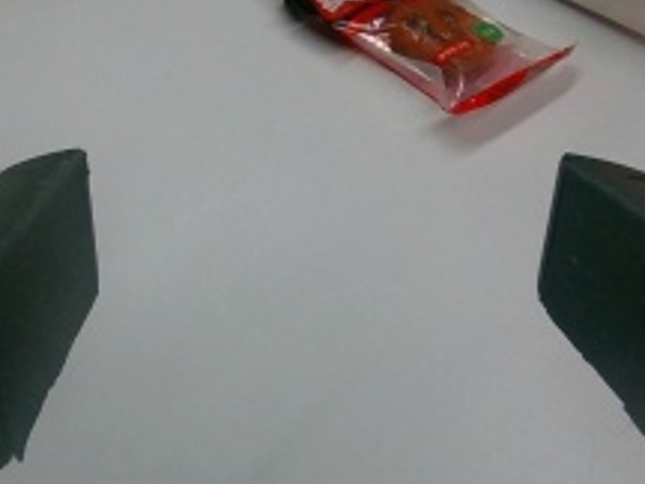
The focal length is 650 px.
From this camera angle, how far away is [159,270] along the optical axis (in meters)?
0.245

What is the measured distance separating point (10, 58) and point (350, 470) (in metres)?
0.257

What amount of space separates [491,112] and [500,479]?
198 mm

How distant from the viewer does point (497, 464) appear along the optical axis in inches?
8.55

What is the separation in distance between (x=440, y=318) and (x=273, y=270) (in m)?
0.067

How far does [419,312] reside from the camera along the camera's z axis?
25.3cm

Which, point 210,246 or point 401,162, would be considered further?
point 401,162

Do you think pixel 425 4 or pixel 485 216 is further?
pixel 425 4

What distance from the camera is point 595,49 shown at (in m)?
0.404

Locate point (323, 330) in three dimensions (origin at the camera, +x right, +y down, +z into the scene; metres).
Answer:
(0.000, 0.032, 0.240)

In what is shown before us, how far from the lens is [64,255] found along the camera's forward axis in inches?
3.50

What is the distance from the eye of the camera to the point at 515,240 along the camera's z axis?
0.286m

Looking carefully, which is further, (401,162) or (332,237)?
(401,162)

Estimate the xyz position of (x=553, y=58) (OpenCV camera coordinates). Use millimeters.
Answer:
(127, -102, 362)

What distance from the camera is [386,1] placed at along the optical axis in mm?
371

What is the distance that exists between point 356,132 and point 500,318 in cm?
11.4

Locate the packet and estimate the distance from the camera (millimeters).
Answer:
(416, 19), 353 millimeters

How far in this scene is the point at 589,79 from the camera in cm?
37.9
